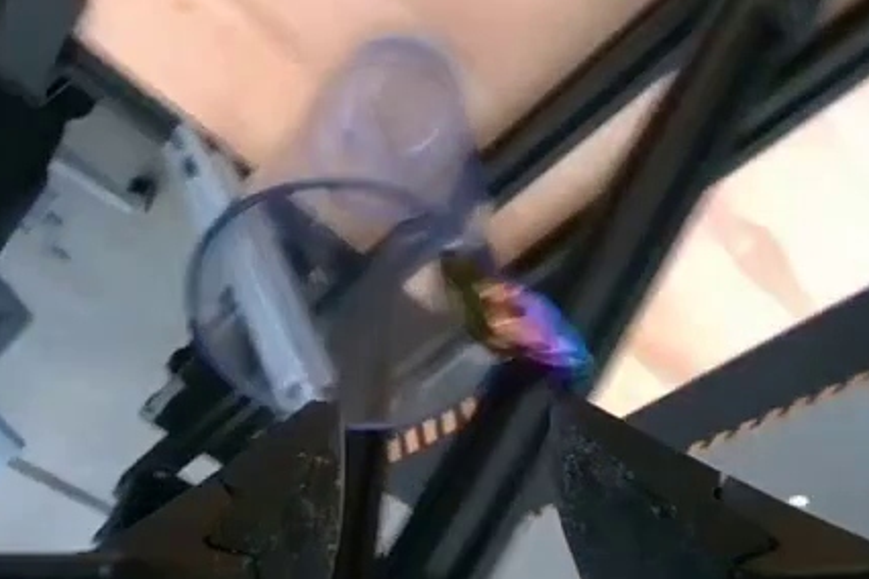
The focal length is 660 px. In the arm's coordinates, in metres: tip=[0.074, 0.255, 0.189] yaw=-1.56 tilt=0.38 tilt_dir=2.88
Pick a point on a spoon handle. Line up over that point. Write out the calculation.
Spoon handle: at (531, 331)
Going straight down, the gripper lands at: (475, 12)
Gap right in the picture ≈ 0.017 m
Gap up in the picture ≈ -0.022 m
Picture right, in the arm's axes = (cos(yaw), sin(yaw)) = (cos(-1.56), sin(-1.56)) = (0.011, -1.000)
Picture up, in the arm's axes = (-sin(yaw), cos(yaw)) = (1.000, 0.011)
Move = gap right · picture right + gap up · picture up = 0.017 · (0.011, -1.000) + (-0.022) · (1.000, 0.011) = (-0.022, -0.017) m
Goal = tip + move = (0.074, 0.255) + (-0.022, -0.017) = (0.052, 0.238) m
Distance to move = √((-0.022)² + (-0.017)²) = 0.028 m
Lined up to begin with (within 0.02 m)? 0.028 ≥ 0.02, so no
